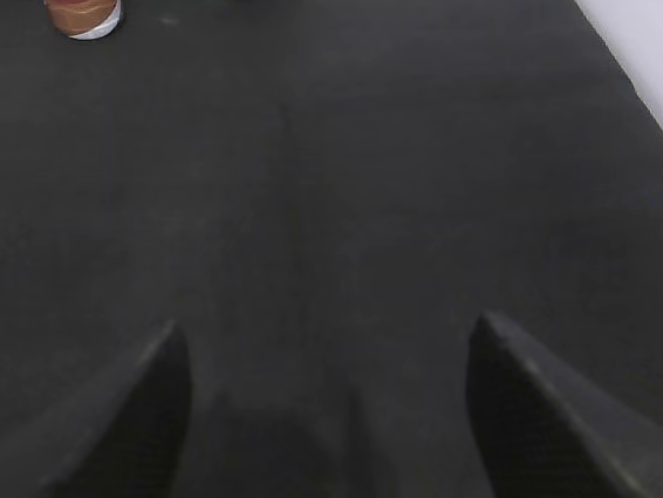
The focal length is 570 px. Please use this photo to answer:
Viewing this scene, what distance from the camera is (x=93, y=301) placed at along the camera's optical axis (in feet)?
0.974

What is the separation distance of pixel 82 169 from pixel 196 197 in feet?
0.242

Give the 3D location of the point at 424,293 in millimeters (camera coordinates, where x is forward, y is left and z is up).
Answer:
(301, -49, -23)

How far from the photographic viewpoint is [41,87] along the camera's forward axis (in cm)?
39.2

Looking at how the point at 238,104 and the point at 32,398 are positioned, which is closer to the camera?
the point at 32,398

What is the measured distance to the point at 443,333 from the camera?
288 mm

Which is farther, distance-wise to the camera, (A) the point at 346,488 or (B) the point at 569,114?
(B) the point at 569,114

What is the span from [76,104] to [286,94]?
0.453 feet

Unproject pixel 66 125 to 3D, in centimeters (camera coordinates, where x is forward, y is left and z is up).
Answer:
(37.1, 16.9, 7.9)

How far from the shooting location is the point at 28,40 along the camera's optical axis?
1.384 ft

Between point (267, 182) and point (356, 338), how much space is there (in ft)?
0.380

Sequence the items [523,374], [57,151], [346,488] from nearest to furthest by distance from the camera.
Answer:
[523,374], [346,488], [57,151]

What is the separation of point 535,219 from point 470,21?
198mm

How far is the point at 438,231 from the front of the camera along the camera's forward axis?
32.6 centimetres

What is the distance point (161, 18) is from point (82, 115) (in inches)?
4.56

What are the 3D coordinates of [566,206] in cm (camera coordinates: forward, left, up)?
(33.8, -13.8, 2.5)

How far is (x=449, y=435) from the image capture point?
0.848 ft

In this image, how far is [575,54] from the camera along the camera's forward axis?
0.425m

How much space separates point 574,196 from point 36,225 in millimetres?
310

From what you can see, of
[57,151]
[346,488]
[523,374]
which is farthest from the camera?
[57,151]

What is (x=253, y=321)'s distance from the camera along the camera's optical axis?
0.291m

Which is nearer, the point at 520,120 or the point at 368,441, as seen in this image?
the point at 368,441

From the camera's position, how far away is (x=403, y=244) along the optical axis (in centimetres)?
32.0
